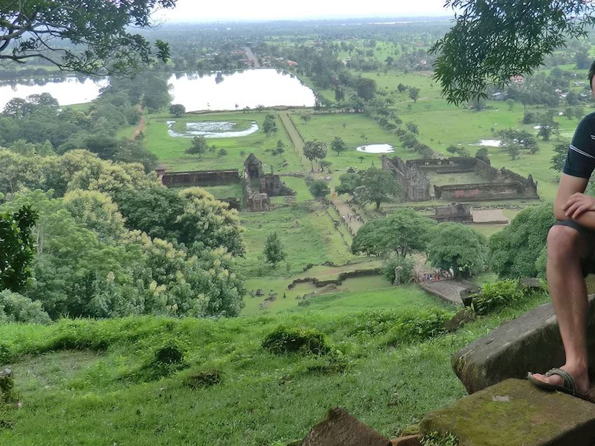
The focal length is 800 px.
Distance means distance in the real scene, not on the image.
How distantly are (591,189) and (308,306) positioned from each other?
1149 cm

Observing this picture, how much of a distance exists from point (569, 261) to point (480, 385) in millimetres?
735

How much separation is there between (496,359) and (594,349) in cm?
44

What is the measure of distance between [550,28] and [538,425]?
566 cm

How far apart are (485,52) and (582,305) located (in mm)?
5198

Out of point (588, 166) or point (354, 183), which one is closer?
point (588, 166)

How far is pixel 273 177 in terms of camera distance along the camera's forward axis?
48.2 metres

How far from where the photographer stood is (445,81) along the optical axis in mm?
8042

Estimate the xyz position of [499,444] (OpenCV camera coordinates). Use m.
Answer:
(0.69, 0.77, 2.68)

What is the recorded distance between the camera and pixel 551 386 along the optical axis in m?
3.02

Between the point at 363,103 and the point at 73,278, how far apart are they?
5436 centimetres

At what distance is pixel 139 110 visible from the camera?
76.6 meters

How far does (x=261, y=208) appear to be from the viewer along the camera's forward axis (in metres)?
44.7

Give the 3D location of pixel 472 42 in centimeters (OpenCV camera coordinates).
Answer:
(174, -181, 781)

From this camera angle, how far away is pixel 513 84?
61407 mm

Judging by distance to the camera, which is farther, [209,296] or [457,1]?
[209,296]

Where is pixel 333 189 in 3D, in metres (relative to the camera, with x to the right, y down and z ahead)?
(2.18, -2.00, 47.35)

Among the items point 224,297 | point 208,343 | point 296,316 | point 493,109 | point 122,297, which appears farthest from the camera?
point 493,109

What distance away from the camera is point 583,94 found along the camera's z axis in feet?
191

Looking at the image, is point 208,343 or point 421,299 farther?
point 421,299

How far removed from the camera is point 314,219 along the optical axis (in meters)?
42.2

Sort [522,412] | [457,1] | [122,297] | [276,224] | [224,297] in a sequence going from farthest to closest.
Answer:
[276,224] > [224,297] > [122,297] > [457,1] > [522,412]

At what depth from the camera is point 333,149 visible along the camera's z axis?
57.5 metres
